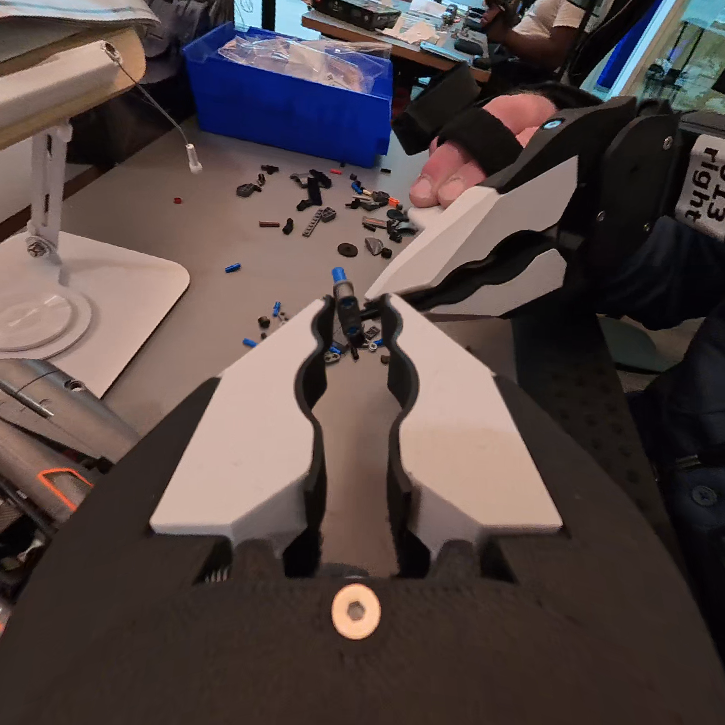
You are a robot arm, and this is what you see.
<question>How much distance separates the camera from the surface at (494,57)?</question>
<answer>Its depth is about 1.663 metres.</answer>
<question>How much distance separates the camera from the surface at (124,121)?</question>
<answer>Its depth is about 0.453 metres.</answer>
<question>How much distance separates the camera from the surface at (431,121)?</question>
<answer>Its depth is about 0.223 metres.</answer>
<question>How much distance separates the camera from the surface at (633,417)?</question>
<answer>Its depth is about 0.384 metres.</answer>
